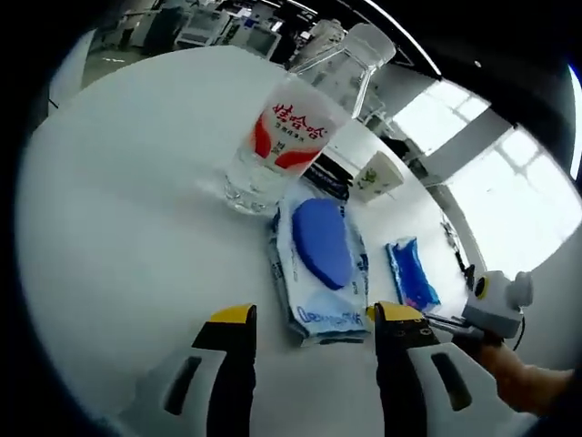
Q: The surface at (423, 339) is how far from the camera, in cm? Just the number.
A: 6.3
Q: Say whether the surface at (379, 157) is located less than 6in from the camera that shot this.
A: no
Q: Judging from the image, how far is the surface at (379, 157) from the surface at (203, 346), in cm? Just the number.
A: 32.5
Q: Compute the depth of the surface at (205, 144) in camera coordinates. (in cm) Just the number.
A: 17.8
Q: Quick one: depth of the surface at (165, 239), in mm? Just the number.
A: 110
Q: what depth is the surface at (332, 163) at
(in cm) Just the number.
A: 30.6
